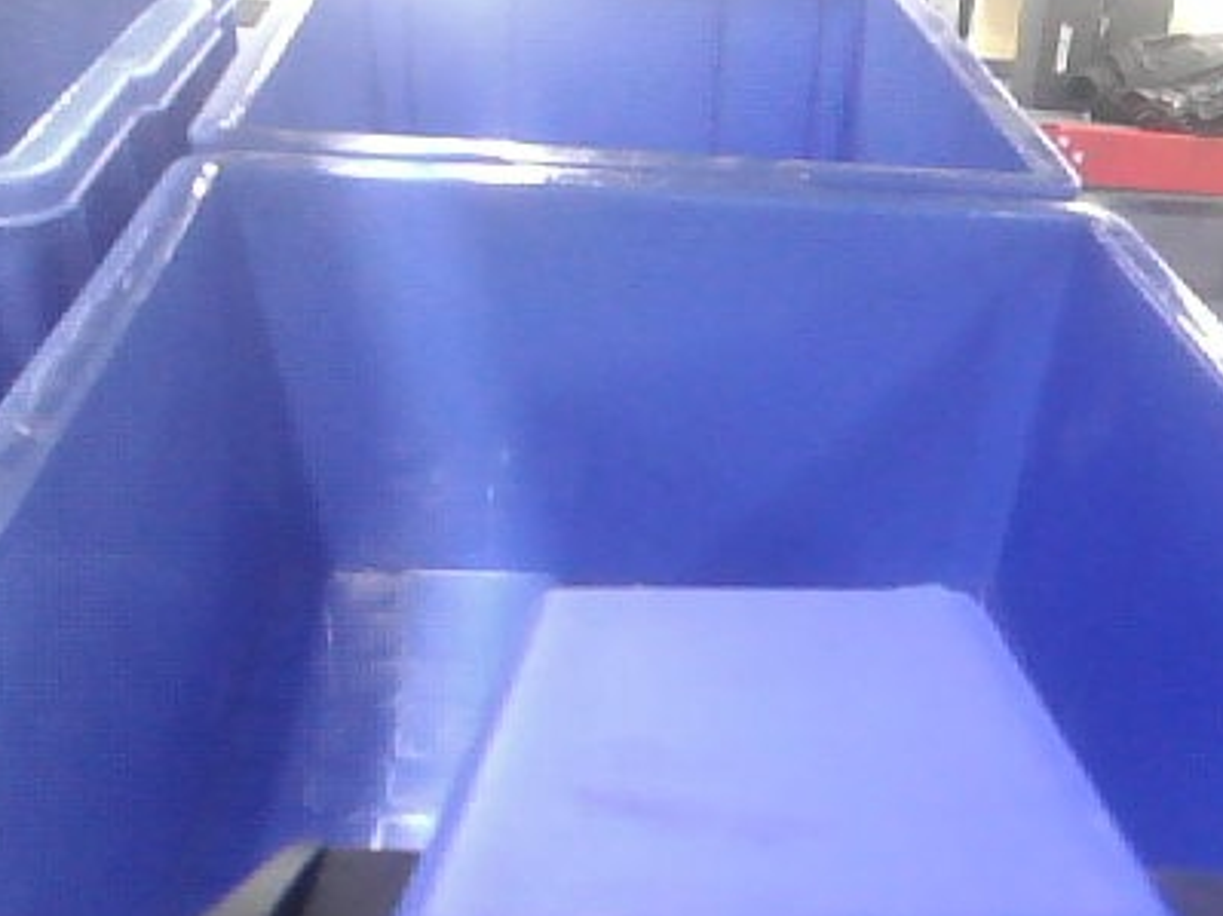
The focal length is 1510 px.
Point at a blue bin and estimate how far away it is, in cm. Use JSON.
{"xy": [801, 78], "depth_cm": 91.2}
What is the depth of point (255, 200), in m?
0.532
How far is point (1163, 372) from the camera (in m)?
0.493
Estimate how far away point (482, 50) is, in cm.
89.0
